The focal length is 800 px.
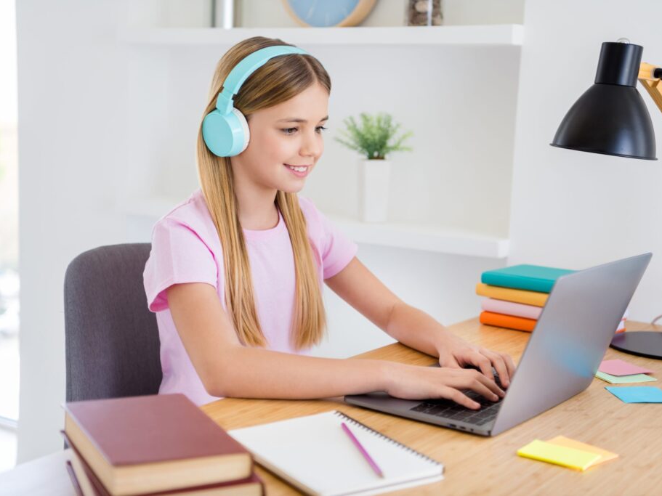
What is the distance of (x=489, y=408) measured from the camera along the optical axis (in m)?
1.09

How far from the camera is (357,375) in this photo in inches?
43.8

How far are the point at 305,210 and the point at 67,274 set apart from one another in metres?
0.48

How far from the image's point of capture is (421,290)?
2214 mm

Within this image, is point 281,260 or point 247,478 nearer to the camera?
point 247,478

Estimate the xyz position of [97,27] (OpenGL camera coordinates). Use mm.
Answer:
(-717, 675, -2478)

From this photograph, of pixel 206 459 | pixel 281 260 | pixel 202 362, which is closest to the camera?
pixel 206 459

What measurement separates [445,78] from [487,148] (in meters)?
0.22

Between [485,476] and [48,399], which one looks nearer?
[485,476]

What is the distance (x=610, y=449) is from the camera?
99 centimetres

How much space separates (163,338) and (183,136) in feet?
4.13

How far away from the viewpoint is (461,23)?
2.08 meters

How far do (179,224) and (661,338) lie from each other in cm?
94

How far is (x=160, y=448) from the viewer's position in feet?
2.48

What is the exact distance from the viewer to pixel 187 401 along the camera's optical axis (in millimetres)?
899

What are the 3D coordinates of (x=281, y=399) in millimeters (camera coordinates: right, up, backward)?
(-68, -209, -1115)

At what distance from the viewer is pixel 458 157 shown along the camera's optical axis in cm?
214

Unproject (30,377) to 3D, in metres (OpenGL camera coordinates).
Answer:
(-1.01, -0.44, -2.73)

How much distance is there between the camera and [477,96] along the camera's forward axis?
2.09 metres

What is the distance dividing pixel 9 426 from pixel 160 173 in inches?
51.5

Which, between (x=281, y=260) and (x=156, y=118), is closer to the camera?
(x=281, y=260)

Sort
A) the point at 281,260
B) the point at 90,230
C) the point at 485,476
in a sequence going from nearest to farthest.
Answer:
the point at 485,476 → the point at 281,260 → the point at 90,230

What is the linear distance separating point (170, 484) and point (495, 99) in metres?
1.57
